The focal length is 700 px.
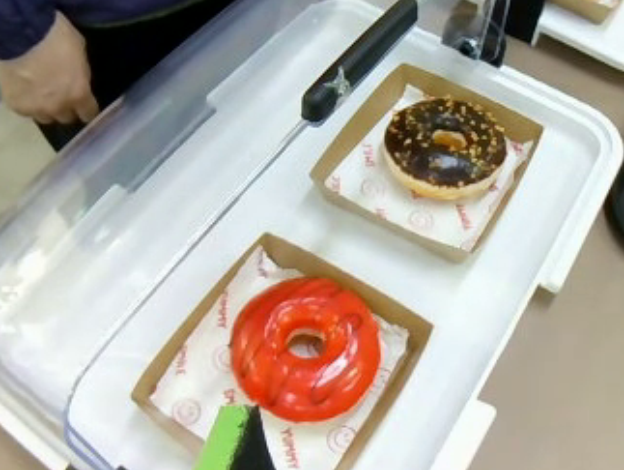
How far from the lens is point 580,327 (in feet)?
1.502

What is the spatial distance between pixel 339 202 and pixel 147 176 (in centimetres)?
14.5

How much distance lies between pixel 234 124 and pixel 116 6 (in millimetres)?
183

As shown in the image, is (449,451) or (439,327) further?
(439,327)

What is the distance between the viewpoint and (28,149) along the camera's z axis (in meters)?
1.640

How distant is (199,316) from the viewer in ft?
1.445

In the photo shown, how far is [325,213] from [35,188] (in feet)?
0.687

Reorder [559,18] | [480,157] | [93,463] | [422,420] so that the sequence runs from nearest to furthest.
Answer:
[93,463], [422,420], [480,157], [559,18]

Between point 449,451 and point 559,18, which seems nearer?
point 449,451

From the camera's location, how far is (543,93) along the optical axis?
1.800ft

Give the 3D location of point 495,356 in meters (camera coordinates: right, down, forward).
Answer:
(0.114, 0.077, 0.425)

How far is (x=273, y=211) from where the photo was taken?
515 mm

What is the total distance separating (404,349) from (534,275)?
109mm

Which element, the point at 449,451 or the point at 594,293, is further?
the point at 594,293

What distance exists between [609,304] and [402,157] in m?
0.184

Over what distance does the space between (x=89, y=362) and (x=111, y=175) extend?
0.444ft

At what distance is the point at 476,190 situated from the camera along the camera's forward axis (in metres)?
0.493

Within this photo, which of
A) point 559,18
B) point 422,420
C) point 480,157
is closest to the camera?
point 422,420

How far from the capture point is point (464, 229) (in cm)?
49.5

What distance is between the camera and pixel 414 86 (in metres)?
0.561

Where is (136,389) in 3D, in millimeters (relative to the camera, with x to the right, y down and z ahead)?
(-107, 93, 409)

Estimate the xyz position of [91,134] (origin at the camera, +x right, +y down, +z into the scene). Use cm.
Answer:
(-16.1, -7.1, 48.9)

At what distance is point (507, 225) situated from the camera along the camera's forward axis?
1.639ft
